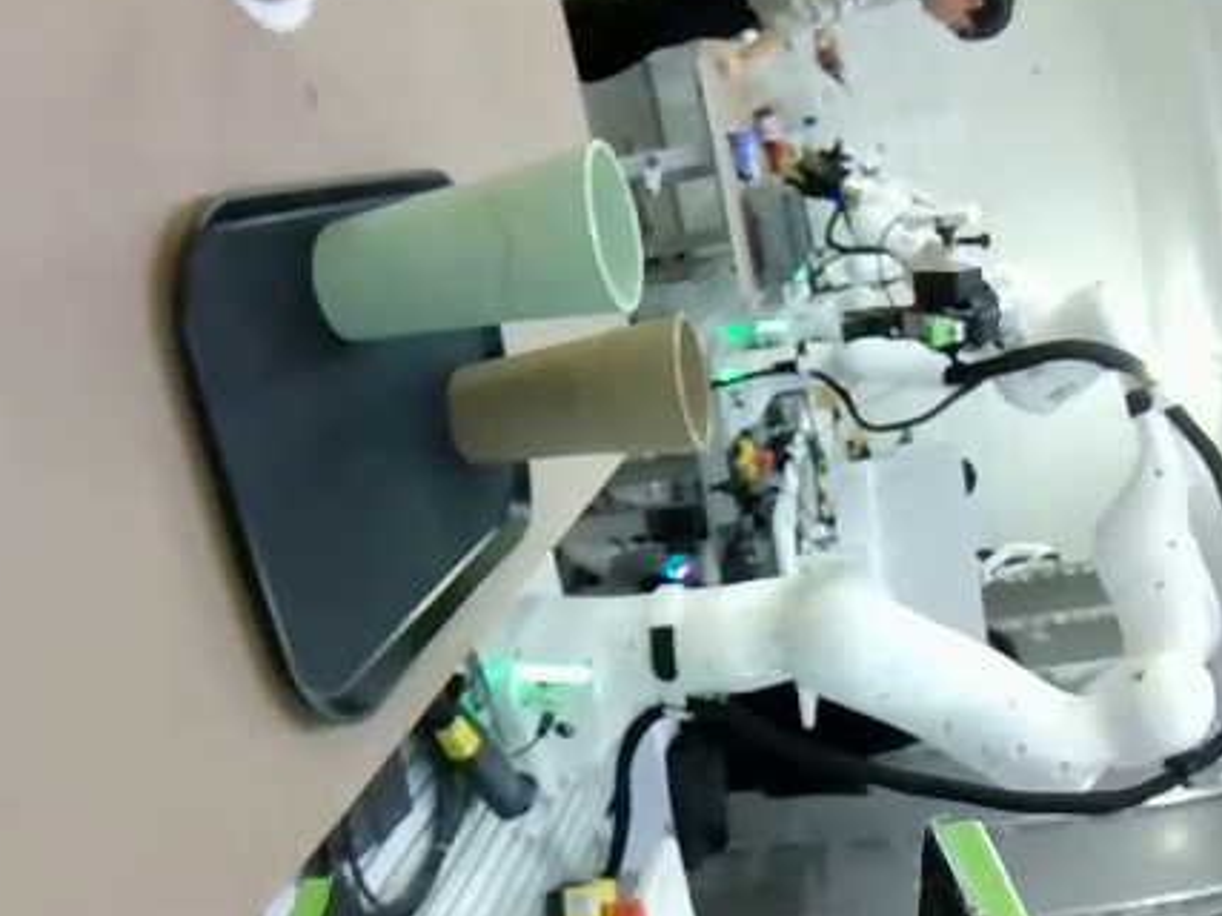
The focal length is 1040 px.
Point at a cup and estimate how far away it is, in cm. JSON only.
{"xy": [539, 241], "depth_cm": 48.0}
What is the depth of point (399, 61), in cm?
65.8
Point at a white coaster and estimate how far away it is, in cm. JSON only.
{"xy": [284, 12], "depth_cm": 52.3}
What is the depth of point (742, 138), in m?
2.264
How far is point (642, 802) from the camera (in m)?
1.289
